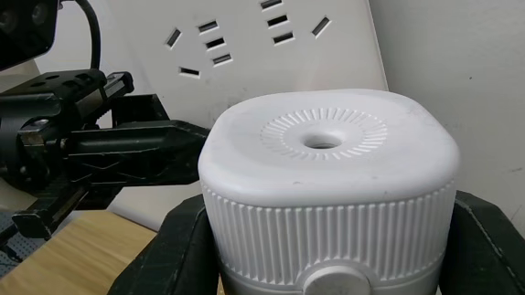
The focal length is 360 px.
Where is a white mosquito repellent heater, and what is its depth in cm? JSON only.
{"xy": [329, 179], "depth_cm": 6.5}
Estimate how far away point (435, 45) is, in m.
0.15
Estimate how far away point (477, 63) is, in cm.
14.7
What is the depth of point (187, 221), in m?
0.08
